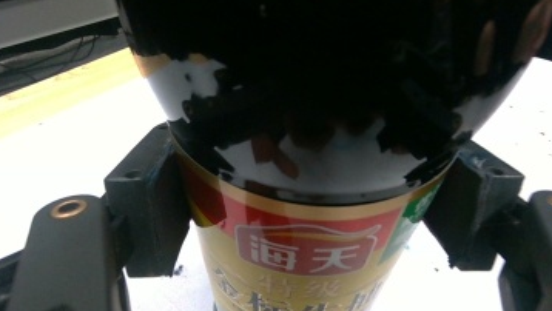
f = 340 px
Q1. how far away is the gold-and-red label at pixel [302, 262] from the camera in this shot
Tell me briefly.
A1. Looking through the camera, the gold-and-red label at pixel [302, 262] is about 77 mm away.

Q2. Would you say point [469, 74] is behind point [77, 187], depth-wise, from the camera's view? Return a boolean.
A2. false

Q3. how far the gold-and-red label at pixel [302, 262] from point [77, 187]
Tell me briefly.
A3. The straight-line distance between the gold-and-red label at pixel [302, 262] and point [77, 187] is 232 mm.

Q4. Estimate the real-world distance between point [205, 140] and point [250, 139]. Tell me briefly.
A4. The Euclidean distance from point [205, 140] to point [250, 139] measures 10 mm.

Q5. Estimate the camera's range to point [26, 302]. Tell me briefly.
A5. Measured from the camera, point [26, 302] is 52 mm away.

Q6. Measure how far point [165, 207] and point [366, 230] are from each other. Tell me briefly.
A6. The estimated distance from point [366, 230] to point [165, 207] is 49 mm.

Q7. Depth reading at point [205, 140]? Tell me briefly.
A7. Looking through the camera, point [205, 140] is about 63 mm away.

